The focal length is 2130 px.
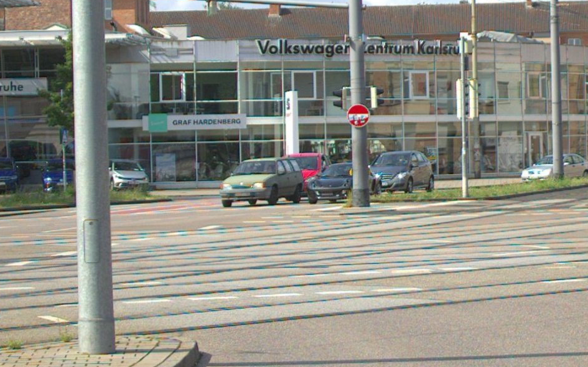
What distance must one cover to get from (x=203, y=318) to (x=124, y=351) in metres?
4.44

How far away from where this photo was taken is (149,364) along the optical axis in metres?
14.7

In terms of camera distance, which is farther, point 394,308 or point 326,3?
point 326,3

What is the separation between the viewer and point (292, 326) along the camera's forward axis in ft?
62.1

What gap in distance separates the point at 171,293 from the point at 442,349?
7.26 meters

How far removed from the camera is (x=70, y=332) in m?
18.7

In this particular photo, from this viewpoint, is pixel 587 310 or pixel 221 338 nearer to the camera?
pixel 221 338

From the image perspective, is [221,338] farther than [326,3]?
No

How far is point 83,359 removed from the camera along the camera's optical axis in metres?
15.1

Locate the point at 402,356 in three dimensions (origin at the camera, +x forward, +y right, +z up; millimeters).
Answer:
(16418, 835, -1328)

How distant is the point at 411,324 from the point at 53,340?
3.29m

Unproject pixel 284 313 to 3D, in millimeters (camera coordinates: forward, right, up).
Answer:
(20250, -95, -1225)

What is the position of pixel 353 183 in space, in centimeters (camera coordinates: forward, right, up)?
(6278, 175, -1)

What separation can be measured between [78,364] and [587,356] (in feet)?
13.6

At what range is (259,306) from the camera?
21.3 metres

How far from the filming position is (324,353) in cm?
1668

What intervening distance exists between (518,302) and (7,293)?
20.3ft

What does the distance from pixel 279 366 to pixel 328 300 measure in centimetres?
642

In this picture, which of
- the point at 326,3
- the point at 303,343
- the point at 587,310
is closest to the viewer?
the point at 303,343

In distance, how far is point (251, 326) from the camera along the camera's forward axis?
19060 millimetres

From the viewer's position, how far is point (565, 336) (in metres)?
18.1

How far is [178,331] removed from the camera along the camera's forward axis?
60.9 feet

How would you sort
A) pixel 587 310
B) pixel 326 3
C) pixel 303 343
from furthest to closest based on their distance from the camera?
pixel 326 3 → pixel 587 310 → pixel 303 343
